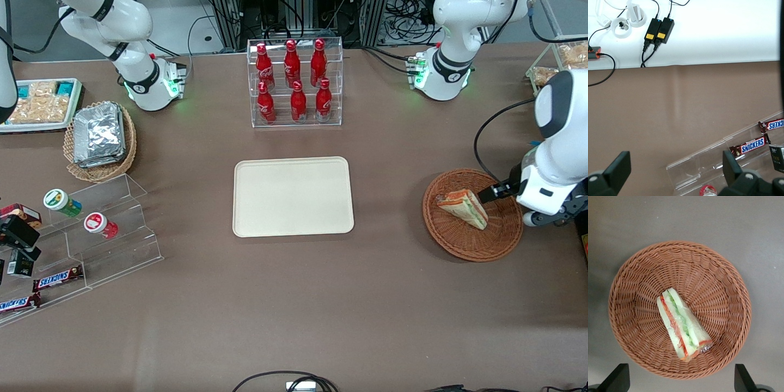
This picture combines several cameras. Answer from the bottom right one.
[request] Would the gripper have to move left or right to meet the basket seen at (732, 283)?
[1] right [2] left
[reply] 1
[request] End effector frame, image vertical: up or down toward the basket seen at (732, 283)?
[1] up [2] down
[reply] 1
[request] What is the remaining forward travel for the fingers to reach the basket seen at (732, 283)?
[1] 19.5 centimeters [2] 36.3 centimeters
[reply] 1
